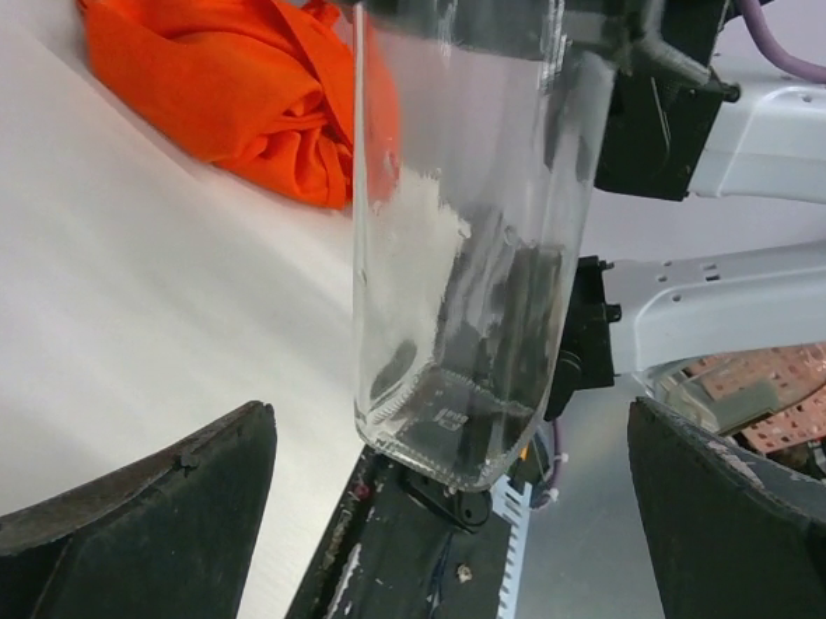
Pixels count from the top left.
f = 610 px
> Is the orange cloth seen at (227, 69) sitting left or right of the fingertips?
left
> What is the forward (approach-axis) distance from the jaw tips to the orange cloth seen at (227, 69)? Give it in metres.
0.311 metres
